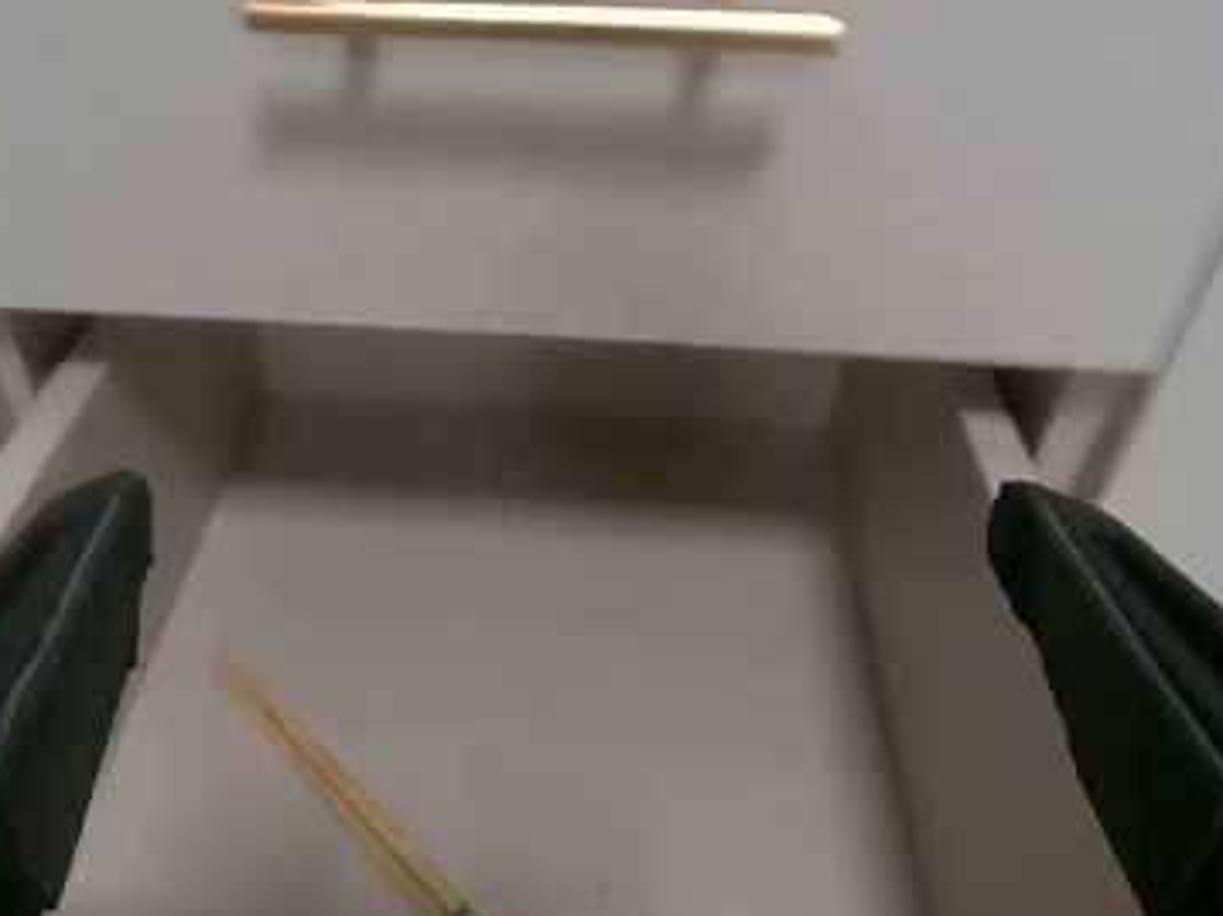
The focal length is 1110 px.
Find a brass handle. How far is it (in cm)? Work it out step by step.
Position in the image: (360, 8)
Edge pixels: (244, 4), (828, 16)
Apparent size = √((828 − 244)² + (16 − 4)²) = 584 px
Physical size ≈ 14.0 cm
Depth = focal length × physical size ÷ apparent size = 1110 × 14.0 ÷ 584 = 26.6 cm
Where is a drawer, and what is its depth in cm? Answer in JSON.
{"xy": [937, 196], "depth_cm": 31.0}
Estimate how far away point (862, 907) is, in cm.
37.7
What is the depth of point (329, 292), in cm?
34.4
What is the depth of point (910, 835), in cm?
39.7
